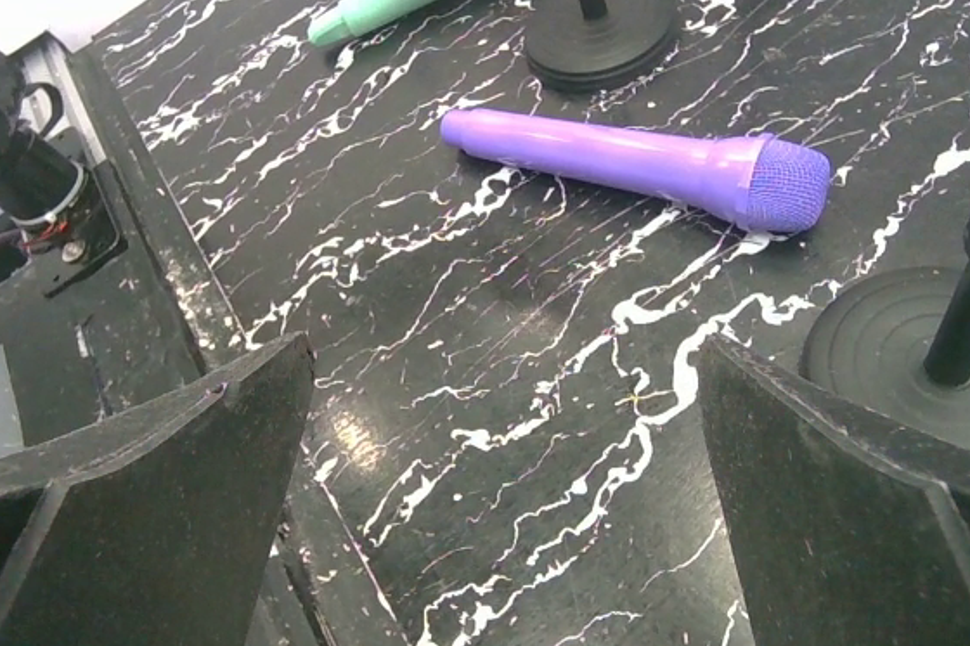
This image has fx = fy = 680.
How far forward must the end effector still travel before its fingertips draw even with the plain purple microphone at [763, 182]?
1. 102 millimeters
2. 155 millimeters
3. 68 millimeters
2.
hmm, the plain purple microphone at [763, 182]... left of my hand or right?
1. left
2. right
2.
